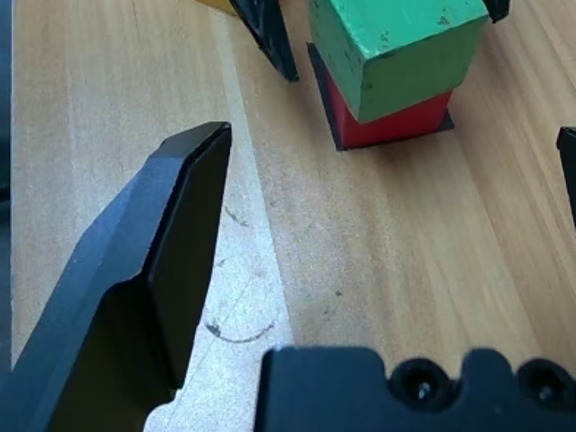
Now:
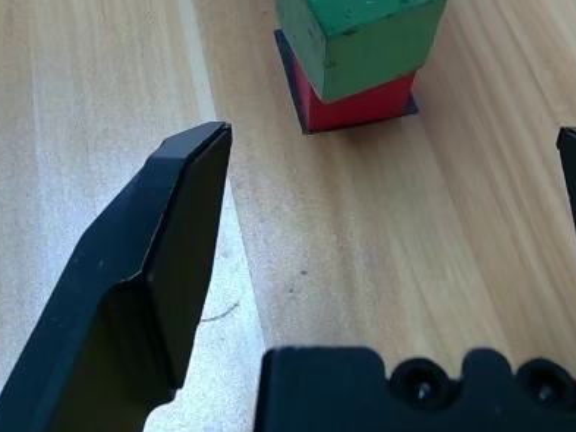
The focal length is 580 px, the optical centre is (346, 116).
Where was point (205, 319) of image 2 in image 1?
[239, 339]
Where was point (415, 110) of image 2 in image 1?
[451, 126]
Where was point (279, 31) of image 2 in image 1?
[312, 46]
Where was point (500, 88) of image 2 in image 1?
[538, 103]
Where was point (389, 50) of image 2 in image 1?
[426, 71]
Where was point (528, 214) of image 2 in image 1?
[568, 235]
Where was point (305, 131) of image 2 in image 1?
[339, 147]
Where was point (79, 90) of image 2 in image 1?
[114, 106]
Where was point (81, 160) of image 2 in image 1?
[116, 177]
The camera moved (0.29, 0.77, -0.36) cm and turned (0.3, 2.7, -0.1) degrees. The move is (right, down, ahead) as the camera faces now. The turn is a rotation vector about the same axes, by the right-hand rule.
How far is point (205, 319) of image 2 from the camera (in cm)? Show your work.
Match in image 1: (239, 339)
Lens distortion: small
Without the rotation = (239, 339) rotated by (-0.3, -2.7, 0.1) degrees = (210, 345)
Shift in y = 345 − 319 = 26 px
Pixels from centre = 345 − 116 = 229 px
Depth = (focal length × move down − pixels from centre × move ahead) / shift = (580 × 0.77 − 229 × (-0.36)) / 26 = (446.6 − (-82.44)) / 26 = 529.04 / 26 = 20.3 cm
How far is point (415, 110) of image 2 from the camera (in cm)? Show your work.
Match in image 1: (451, 126)
Lens distortion: small
Without the rotation = (451, 126) rotated by (-0.3, -2.7, 0.1) degrees = (423, 129)
Shift in y = 129 − 110 = 19 px
Pixels from centre = 129 − 116 = 13 px
Depth = (focal length × move down − pixels from centre × move ahead) / shift = (580 × 0.77 − 13 × (-0.36)) / 19 = (446.6 − (-4.68)) / 19 = 451.28 / 19 = 23.8 cm
